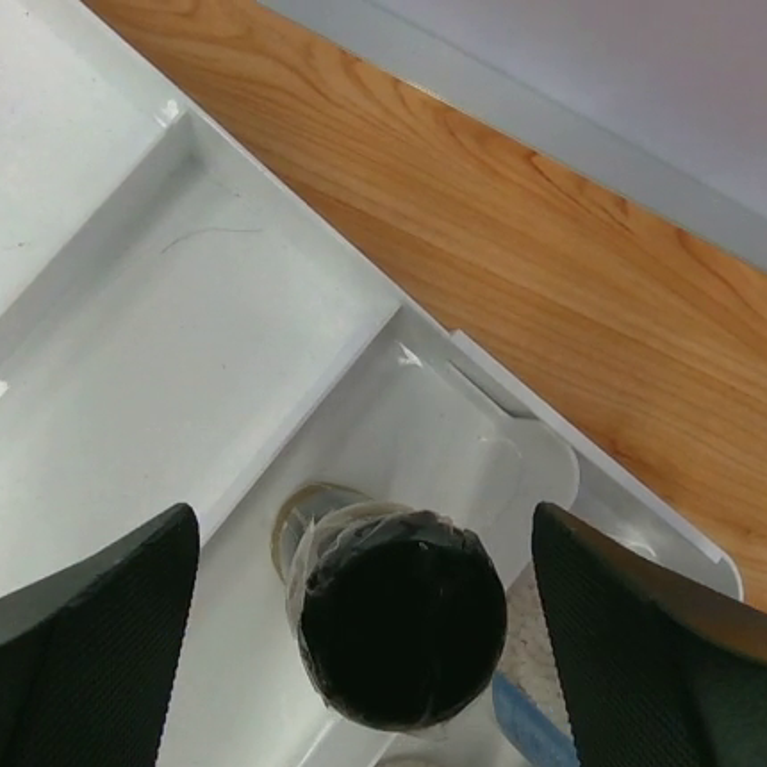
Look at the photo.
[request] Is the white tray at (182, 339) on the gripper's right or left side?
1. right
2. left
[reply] 2.
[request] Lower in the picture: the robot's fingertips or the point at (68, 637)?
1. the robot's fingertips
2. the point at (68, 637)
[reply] 2.
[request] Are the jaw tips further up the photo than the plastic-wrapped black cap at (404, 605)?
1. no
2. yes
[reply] 2.
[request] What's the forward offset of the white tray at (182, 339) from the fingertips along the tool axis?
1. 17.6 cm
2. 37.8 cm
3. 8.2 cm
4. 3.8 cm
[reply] 3.
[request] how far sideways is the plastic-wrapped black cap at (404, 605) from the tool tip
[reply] 0.7 cm right
